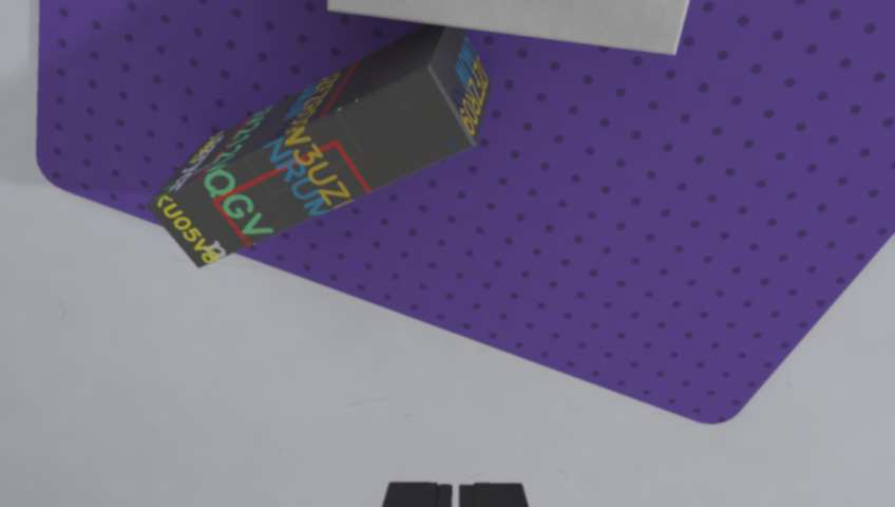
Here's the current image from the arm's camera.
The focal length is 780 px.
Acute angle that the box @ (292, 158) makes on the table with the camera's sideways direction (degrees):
30
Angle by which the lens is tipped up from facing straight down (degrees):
36
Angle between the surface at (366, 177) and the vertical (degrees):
90
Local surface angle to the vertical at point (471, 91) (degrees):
0
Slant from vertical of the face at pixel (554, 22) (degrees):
90
